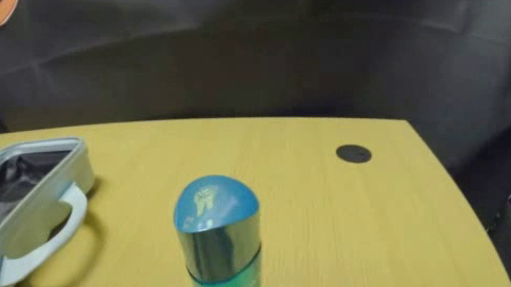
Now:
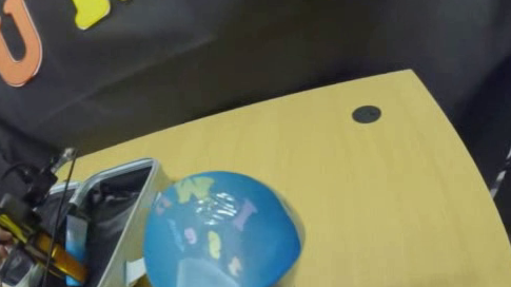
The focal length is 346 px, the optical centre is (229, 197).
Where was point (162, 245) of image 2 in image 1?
moved
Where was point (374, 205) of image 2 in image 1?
[350, 249]
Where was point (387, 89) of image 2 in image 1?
[379, 134]
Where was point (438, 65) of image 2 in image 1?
[437, 123]
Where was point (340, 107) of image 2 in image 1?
[323, 140]
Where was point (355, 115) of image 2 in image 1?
[340, 152]
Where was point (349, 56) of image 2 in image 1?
[342, 88]
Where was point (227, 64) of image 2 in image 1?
[204, 65]
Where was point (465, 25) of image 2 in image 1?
[474, 84]
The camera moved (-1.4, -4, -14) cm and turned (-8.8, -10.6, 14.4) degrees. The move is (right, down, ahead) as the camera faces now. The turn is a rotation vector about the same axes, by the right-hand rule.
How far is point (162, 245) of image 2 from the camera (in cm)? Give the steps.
In image 1: it moved, so can't triangulate
Estimated depth ~ 7.3 cm
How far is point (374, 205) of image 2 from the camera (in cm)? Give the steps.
In image 1: (350, 249)
Lens distortion: too large to triangulate
Estimated depth ~ 43.7 cm
